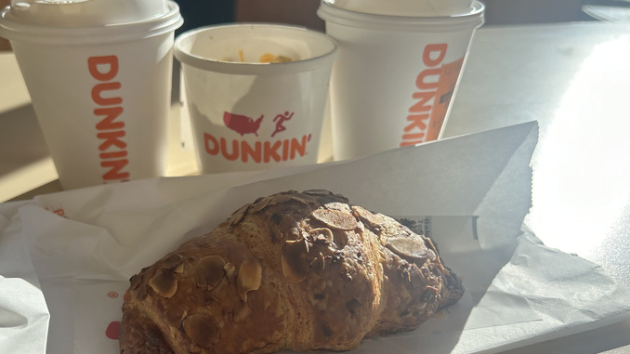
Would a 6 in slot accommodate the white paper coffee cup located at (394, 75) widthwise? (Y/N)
Y
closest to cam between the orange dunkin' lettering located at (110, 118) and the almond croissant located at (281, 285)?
the almond croissant
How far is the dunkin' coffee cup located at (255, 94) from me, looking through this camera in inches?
18 in
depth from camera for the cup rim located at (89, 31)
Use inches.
17 in
